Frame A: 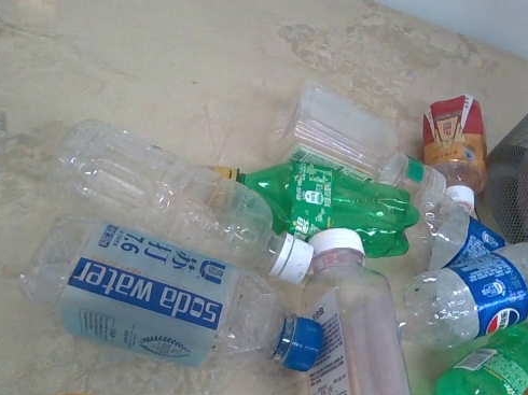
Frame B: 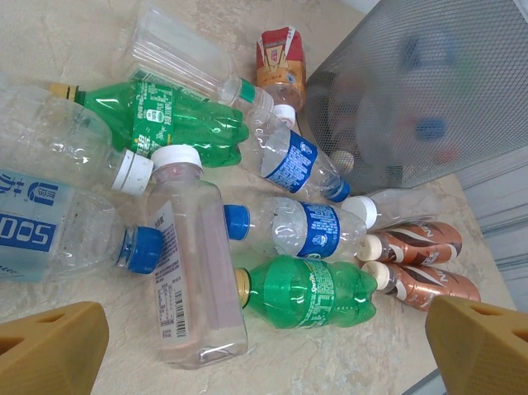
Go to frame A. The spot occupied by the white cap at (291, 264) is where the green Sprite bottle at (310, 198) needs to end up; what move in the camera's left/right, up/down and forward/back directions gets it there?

left: 0.01 m, then down: 0.05 m, then back: 0.04 m

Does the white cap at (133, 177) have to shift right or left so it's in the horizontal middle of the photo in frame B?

right

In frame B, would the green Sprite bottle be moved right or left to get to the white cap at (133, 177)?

left

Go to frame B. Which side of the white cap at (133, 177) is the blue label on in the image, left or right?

right

